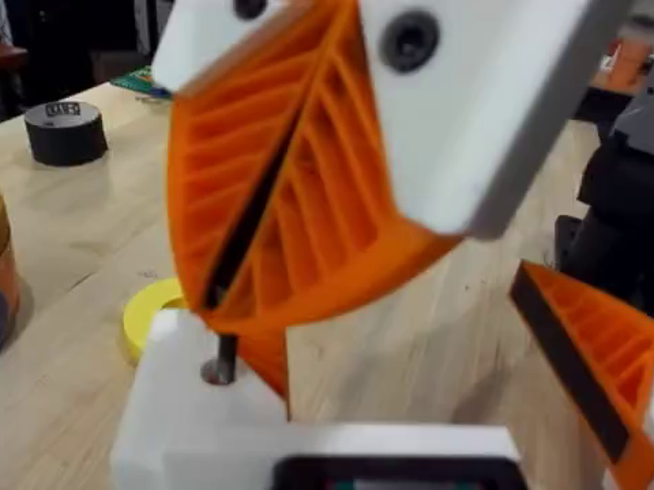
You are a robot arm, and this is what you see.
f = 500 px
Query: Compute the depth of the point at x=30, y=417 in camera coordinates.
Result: 295mm.
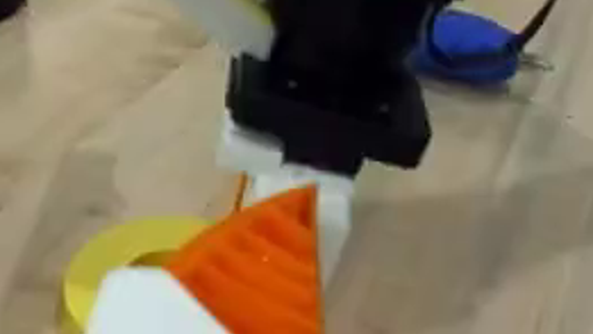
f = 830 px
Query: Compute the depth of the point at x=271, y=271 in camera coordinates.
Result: 163mm.
